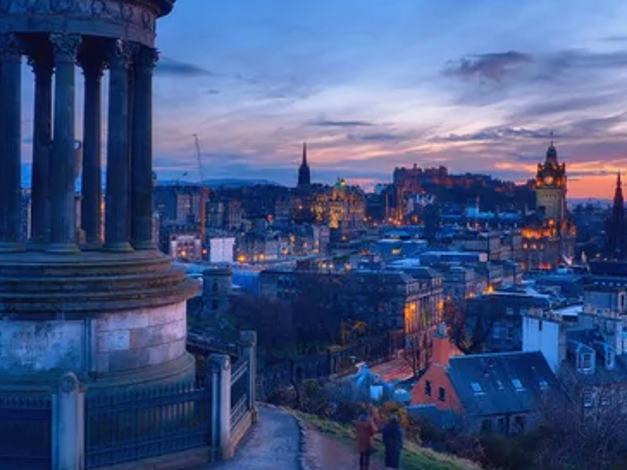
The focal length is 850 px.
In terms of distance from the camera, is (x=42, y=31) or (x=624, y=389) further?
(x=624, y=389)

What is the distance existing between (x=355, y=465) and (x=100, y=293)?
20.8 ft

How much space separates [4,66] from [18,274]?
4884mm

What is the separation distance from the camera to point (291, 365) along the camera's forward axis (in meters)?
72.6

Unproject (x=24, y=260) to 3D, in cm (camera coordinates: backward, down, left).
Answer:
(-1836, 54, 617)

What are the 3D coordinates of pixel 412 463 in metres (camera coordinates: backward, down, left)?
(-18.23, 4.86, -2.11)

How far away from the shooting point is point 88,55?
21524 mm

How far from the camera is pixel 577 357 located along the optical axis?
46265 mm

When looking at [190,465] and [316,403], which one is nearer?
[190,465]

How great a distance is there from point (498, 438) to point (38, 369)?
18775mm

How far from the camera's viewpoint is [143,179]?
69.1 ft

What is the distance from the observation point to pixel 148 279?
61.0 ft

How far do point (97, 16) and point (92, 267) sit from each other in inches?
224

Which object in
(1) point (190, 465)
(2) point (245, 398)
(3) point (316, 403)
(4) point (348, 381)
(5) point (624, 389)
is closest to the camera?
(1) point (190, 465)

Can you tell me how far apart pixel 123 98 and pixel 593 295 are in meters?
53.3

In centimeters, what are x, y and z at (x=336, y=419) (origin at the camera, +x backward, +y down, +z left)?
(-2799, 600, -77)

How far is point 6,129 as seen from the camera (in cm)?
1933

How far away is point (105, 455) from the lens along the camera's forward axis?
16.0 m

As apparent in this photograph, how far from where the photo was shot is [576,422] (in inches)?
1422

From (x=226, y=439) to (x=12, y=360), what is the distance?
4687 millimetres

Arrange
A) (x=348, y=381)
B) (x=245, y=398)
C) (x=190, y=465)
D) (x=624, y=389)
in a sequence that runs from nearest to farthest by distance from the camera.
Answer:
(x=190, y=465) → (x=245, y=398) → (x=624, y=389) → (x=348, y=381)

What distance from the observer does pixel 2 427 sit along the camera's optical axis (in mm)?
15831

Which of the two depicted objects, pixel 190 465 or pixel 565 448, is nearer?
pixel 190 465
